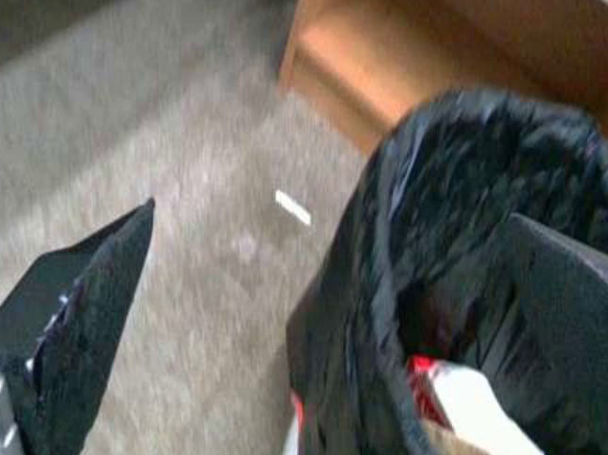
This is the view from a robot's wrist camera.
**Say the depth of the spot at column 293, row 236.
[A] 54.0 cm [B] 31.3 cm [C] 93.1 cm [D] 18.1 cm**
A

**Say the depth of the spot at column 241, row 292.
[A] 23.9 cm [B] 48.7 cm [C] 5.8 cm [D] 11.7 cm**
B

**Say the depth of the spot at column 203, row 81.
[A] 61.2 cm [B] 96.8 cm**
A

**Say the depth of the spot at column 225, row 287.
[A] 4.6 cm [B] 10.1 cm [C] 48.3 cm [D] 22.1 cm**
C

